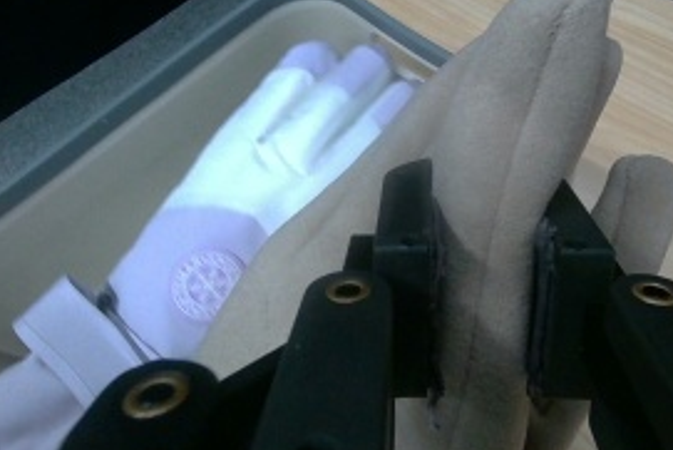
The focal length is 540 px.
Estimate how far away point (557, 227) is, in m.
0.081
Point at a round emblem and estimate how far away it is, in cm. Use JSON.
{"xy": [207, 277], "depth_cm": 21.8}
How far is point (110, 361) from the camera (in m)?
0.206
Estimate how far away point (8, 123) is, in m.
1.152
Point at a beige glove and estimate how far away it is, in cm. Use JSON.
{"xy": [500, 118], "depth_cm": 9.2}
